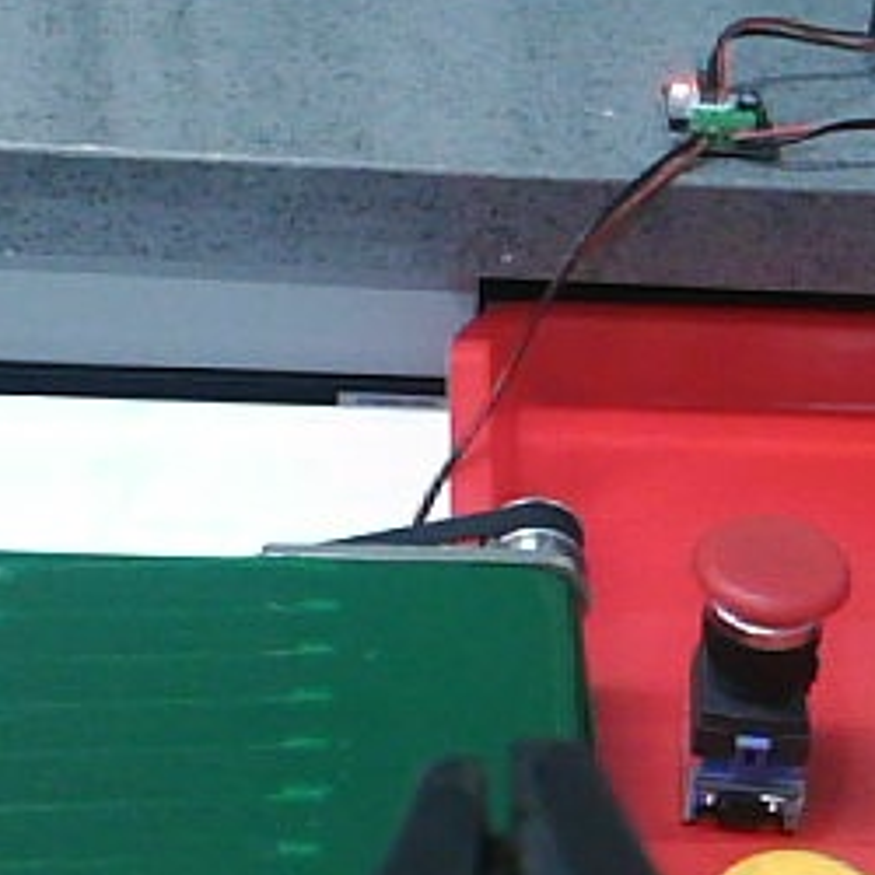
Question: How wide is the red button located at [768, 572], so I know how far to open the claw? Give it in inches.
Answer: 1.4

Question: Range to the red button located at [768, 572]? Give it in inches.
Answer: 16.1

